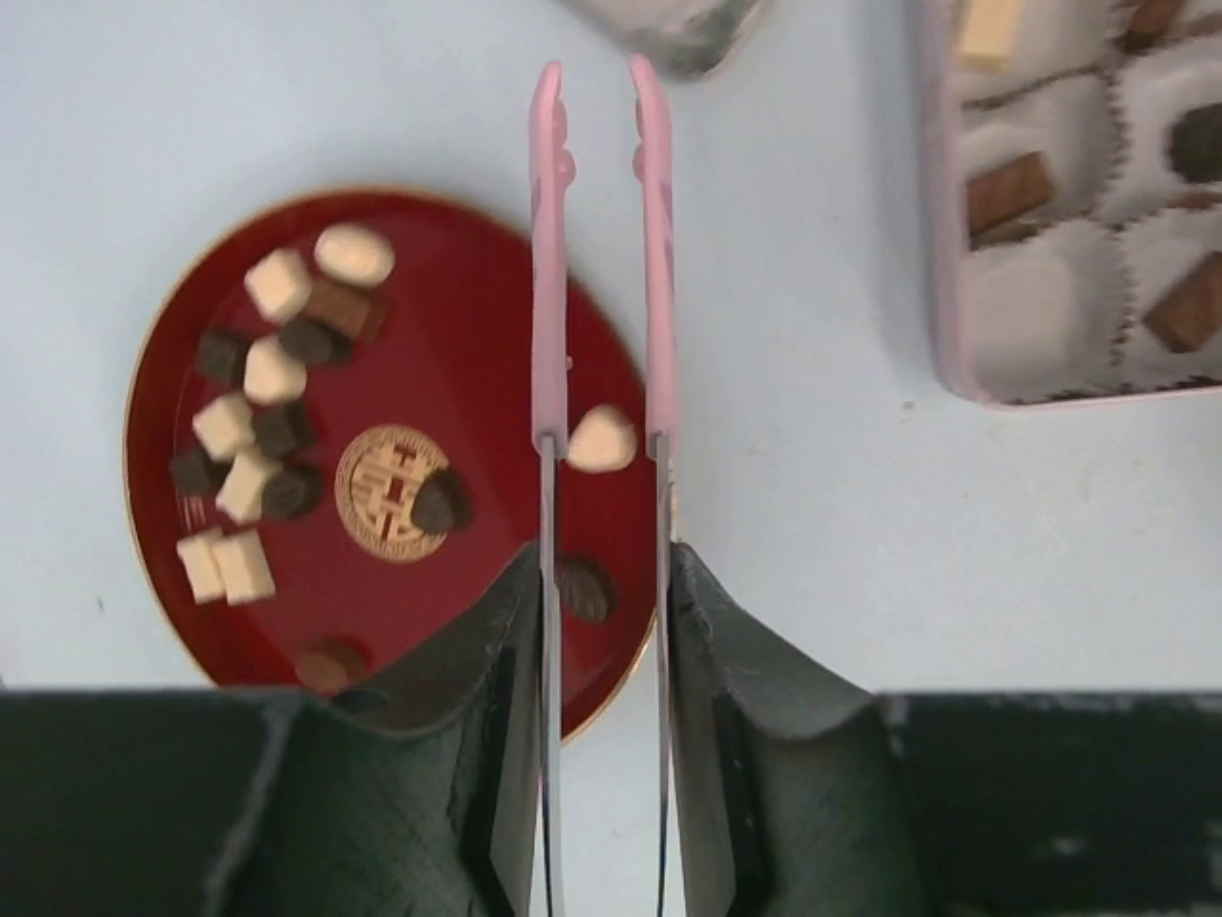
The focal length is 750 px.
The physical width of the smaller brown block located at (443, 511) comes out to 28 millimetres.
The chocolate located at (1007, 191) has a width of 21 millimetres.
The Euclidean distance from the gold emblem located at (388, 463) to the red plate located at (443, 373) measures 57 millimetres.
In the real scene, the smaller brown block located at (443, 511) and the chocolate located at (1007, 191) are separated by 277 millimetres, point to point.
